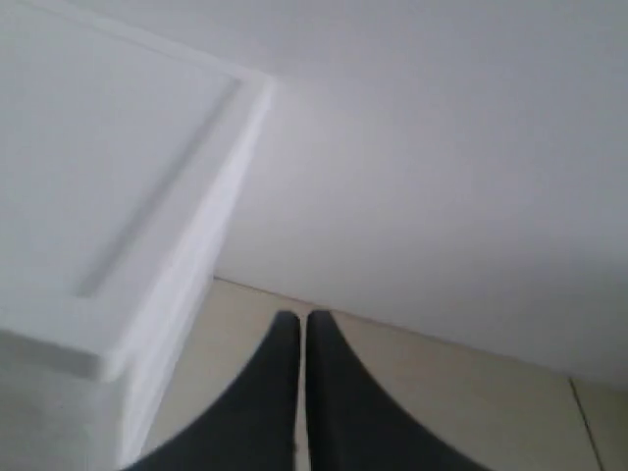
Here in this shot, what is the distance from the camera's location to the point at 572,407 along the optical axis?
1.700ft

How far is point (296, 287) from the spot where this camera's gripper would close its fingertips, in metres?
0.403

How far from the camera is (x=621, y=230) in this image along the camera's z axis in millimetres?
412

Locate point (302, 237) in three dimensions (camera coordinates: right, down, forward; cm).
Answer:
(-1.0, 2.2, 47.1)

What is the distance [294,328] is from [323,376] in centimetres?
1.9

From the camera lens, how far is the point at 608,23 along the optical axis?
30.8cm

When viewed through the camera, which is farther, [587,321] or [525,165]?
[587,321]

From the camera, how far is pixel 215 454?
61 millimetres

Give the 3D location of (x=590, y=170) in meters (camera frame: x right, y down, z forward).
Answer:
(0.215, -0.035, 0.379)

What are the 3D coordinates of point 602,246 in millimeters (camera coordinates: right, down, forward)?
(254, 27, 427)

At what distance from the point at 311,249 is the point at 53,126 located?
0.916ft

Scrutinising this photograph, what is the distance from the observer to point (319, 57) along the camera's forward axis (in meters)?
0.352

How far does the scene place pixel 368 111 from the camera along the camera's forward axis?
373 millimetres

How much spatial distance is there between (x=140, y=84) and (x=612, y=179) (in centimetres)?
35.3

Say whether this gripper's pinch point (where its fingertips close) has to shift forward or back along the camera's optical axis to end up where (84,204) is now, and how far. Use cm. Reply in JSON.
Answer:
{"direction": "forward", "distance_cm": 9.2}

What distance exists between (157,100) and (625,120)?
0.321m

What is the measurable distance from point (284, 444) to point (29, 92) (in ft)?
0.857

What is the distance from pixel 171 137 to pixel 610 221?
359 mm

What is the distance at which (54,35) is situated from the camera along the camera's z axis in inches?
12.11

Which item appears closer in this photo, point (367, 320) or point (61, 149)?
point (61, 149)

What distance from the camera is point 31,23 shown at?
0.309 meters

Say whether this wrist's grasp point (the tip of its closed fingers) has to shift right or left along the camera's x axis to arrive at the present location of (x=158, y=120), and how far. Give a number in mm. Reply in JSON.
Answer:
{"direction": "left", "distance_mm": 87}

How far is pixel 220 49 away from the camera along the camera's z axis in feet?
1.176

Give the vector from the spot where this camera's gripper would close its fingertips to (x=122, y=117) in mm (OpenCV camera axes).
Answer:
(-104, -86, 147)

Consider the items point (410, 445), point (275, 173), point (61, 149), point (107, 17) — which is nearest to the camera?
point (410, 445)

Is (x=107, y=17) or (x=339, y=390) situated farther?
(x=107, y=17)

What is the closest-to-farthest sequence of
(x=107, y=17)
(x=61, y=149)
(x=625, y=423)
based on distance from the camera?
1. (x=61, y=149)
2. (x=107, y=17)
3. (x=625, y=423)
